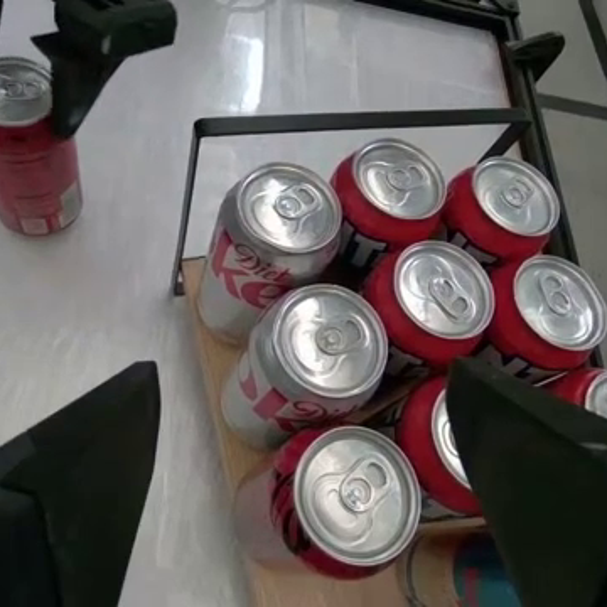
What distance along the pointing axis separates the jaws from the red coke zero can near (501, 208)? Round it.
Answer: About 21 centimeters along the axis.
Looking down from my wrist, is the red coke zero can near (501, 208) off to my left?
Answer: no
